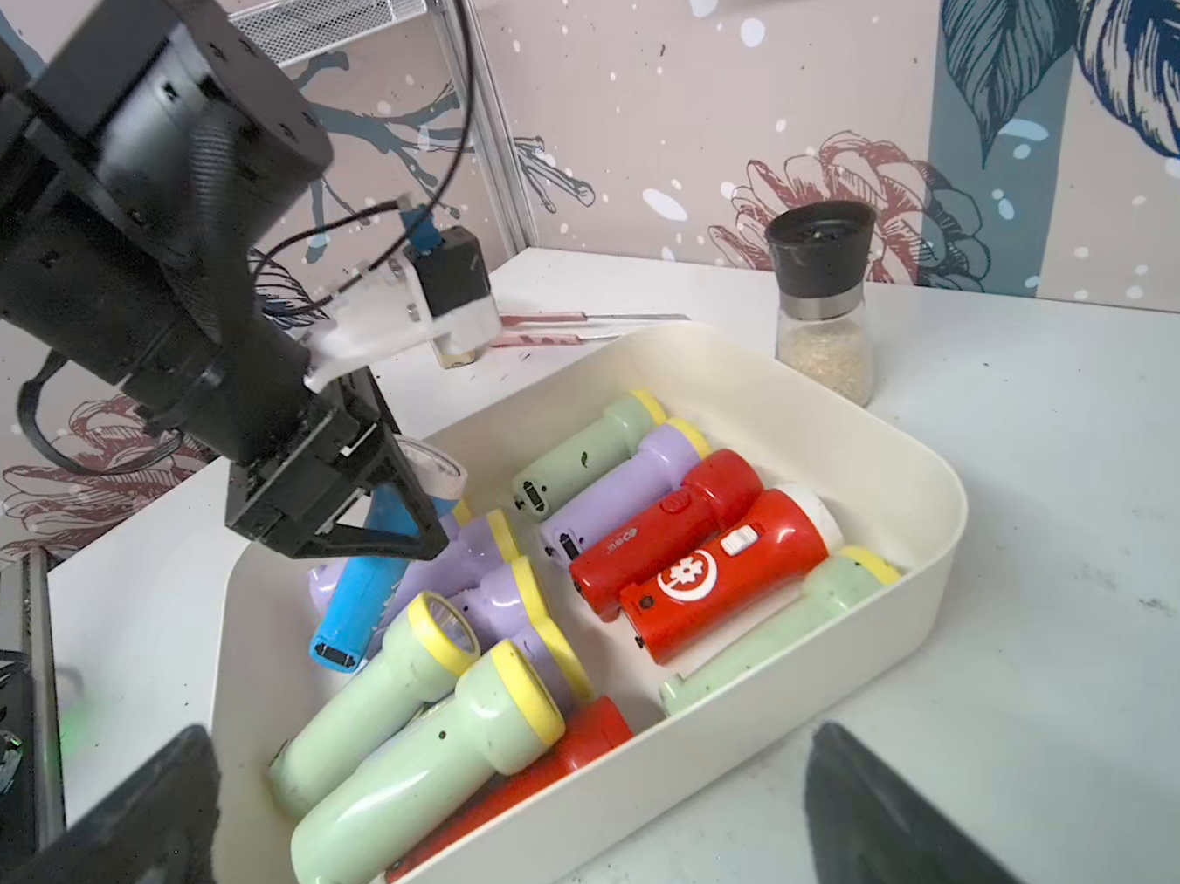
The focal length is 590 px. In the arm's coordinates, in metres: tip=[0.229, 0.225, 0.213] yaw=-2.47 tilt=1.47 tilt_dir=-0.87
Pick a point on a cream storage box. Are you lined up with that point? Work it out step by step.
Cream storage box: pixel (585, 845)
Spot straight below the gripper: below the image
Gap right in the image ≈ -0.019 m
Gap up in the image ≈ 0.064 m
Image right, in the arm's axes = (cos(yaw), sin(yaw)) = (cos(-2.47), sin(-2.47)) = (-0.783, -0.622)
Image up, in the arm's axes = (-sin(yaw), cos(yaw)) = (0.622, -0.783)
Move = gap right * image right + gap up * image up = -0.019 * (-0.783, -0.622) + 0.064 * (0.622, -0.783) = (0.055, -0.038) m
Target = tip + move = (0.229, 0.225) + (0.055, -0.038) = (0.284, 0.187) m
Length of the move = sqrt(0.055^2 + (-0.038)^2) = 0.067 m
Lined up (within 0.02 m)? 0.067 >= 0.02, so no
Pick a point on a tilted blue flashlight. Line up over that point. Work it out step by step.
Tilted blue flashlight: pixel (354, 609)
Spot straight below the gripper: below the image
Gap right in the image ≈ -0.125 m
Gap up in the image ≈ 0.158 m
Image right, in the arm's axes = (cos(yaw), sin(yaw)) = (cos(-2.47), sin(-2.47)) = (-0.783, -0.622)
Image up, in the arm's axes = (-sin(yaw), cos(yaw)) = (0.622, -0.783)
Move = gap right * image right + gap up * image up = -0.125 * (-0.783, -0.622) + 0.158 * (0.622, -0.783) = (0.196, -0.046) m
Target = tip + move = (0.229, 0.225) + (0.196, -0.046) = (0.425, 0.179) m
Length of the move = sqrt(0.196^2 + (-0.046)^2) = 0.201 m
Already lined up (within 0.02 m)? 0.201 >= 0.02, so no
